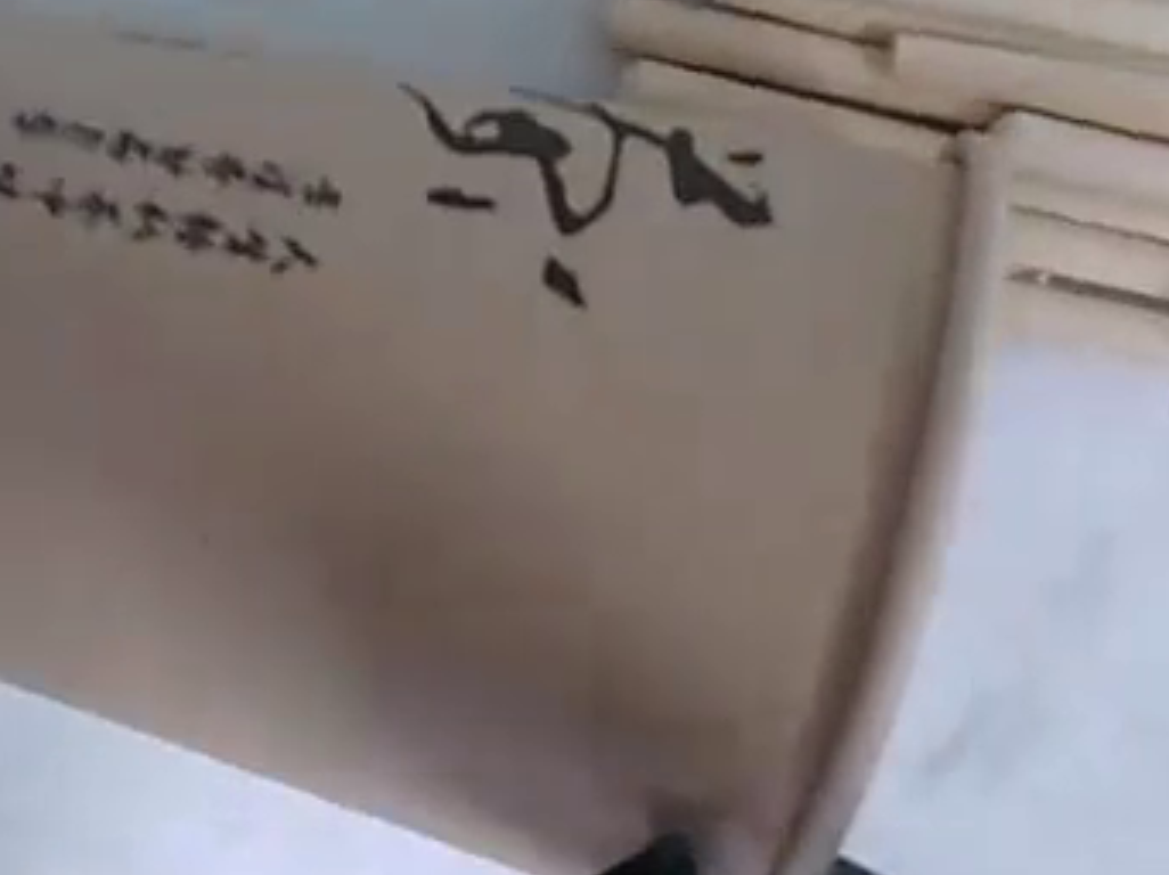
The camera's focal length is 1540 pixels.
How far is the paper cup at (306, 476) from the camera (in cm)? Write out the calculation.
Physical size ≈ 6.2 cm
Edge pixels: (263, 771), (365, 74)
Apparent size = sqrt((365 - 263)^2 + (771 - 74)^2) = 704 px
Depth = focal length * physical size / apparent size = 1540 * 6.2 / 704 = 13.6 cm
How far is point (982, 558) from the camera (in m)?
0.175
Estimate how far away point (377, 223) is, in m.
0.124
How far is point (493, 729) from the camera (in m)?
0.133
